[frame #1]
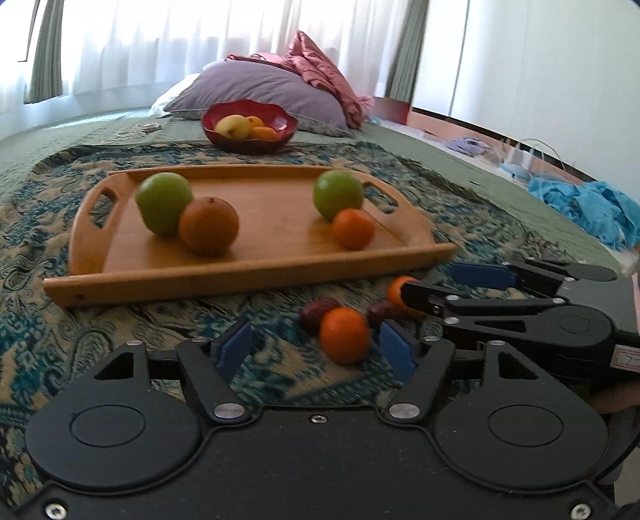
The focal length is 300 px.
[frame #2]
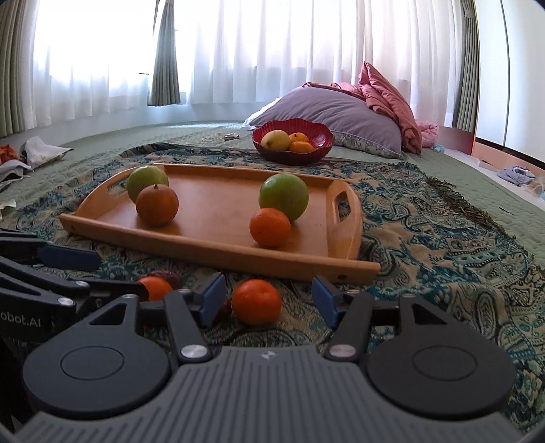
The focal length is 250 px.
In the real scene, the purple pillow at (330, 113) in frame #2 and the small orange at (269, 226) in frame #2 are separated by 861 mm, point to point.
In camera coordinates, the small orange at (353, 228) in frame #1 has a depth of 276 mm.
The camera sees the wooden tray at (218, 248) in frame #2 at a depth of 214 mm.
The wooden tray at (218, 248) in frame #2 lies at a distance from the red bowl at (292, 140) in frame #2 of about 497 mm.
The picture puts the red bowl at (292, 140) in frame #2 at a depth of 645 mm.
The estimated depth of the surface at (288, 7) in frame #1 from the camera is 1257 mm.
